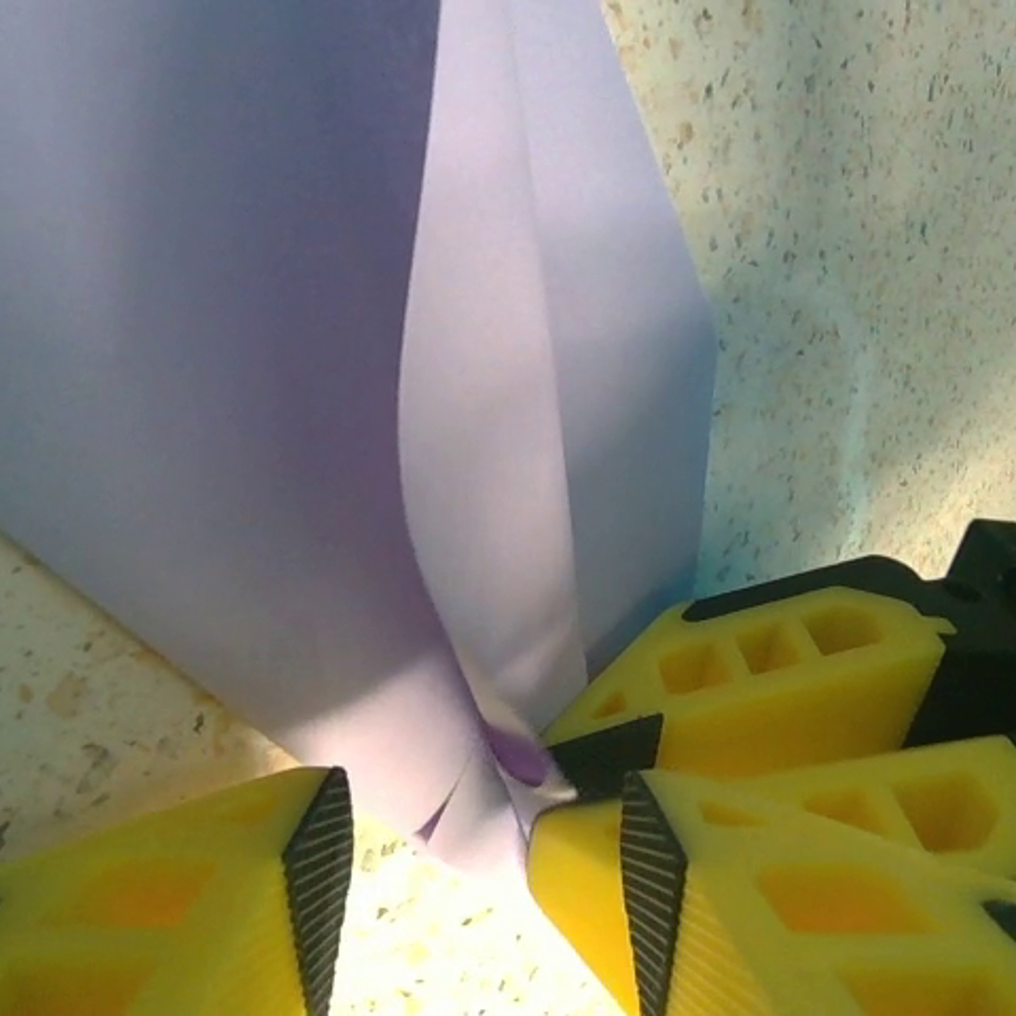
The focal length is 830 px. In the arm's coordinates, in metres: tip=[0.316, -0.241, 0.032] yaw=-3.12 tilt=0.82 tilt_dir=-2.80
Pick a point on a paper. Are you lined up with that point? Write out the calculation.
Paper: at (293, 316)
Where the gripper would land if lowered straight down: (370, 742)
Offset right in the image ≈ -0.009 m
Offset up in the image ≈ 0.054 m
Image right, in the arm's axes = (cos(yaw), sin(yaw)) = (cos(-3.12), sin(-3.12)) = (-1.000, -0.022)
Image up, in the arm's axes = (-sin(yaw), cos(yaw)) = (0.022, -1.000)
Move = offset right · image right + offset up · image up = -0.009 · (-1.000, -0.022) + 0.054 · (0.022, -1.000) = (0.010, -0.054) m
Target = tip + move = (0.316, -0.241) + (0.010, -0.054) = (0.326, -0.295) m
Length of the move = √(0.010² + (-0.054)²) = 0.055 m
Lined up (within 0.02 m)? 0.055 ≥ 0.02, so no
